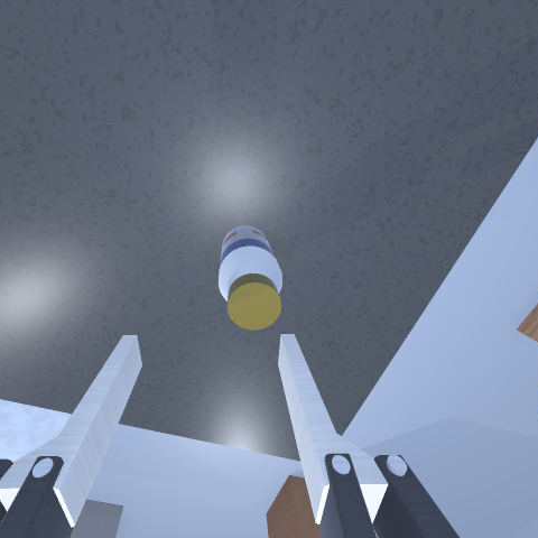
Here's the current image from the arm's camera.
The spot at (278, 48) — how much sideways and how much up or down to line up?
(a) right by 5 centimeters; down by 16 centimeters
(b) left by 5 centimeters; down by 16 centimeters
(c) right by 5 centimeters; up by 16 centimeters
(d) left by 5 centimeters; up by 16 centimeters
c
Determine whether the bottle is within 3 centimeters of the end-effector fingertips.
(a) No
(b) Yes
a
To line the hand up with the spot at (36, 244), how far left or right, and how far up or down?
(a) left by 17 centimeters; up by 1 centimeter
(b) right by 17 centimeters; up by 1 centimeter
a
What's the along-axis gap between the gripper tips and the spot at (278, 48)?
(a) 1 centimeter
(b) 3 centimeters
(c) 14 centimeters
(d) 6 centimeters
c
